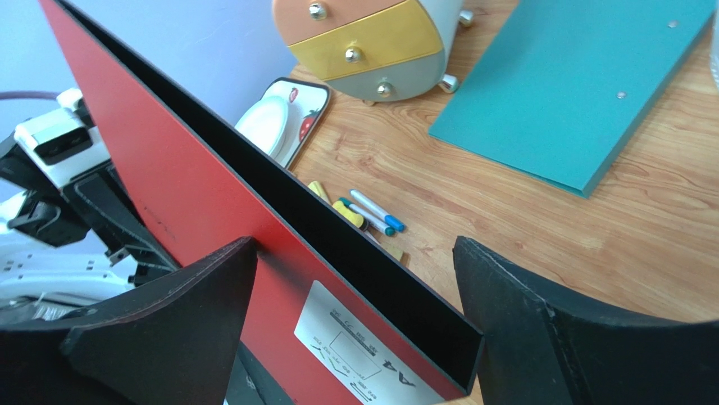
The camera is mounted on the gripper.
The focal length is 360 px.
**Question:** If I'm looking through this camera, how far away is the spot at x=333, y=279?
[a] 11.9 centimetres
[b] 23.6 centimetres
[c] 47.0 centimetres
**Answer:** a

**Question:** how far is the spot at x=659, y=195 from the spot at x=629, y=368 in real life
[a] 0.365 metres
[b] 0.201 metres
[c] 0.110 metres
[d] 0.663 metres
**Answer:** a

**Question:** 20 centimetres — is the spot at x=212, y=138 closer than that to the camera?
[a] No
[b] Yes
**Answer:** b

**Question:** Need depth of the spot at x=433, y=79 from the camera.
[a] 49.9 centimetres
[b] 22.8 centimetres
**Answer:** a

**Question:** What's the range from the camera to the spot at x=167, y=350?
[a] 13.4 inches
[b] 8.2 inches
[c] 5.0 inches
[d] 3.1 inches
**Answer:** d

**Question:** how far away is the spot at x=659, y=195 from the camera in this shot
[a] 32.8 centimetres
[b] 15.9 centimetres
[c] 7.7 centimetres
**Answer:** a

